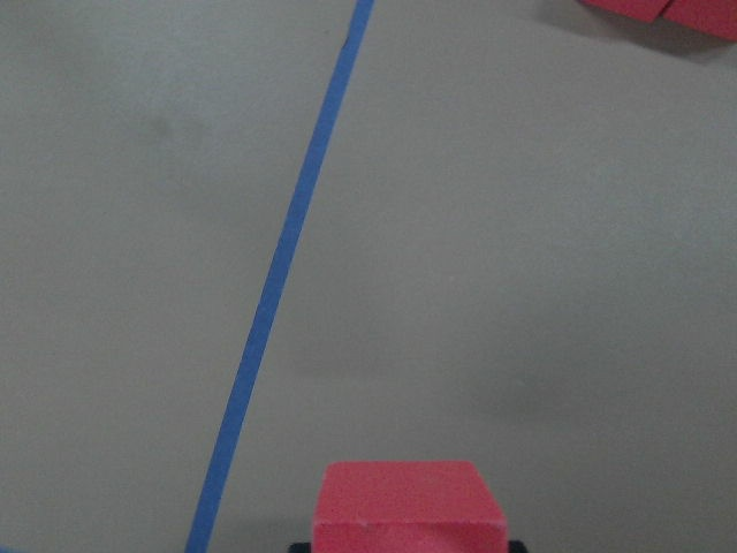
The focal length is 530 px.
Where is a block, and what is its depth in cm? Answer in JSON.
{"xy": [377, 506], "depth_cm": 15.0}
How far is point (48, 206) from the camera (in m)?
0.292
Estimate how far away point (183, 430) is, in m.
0.270
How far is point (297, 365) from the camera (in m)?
0.279
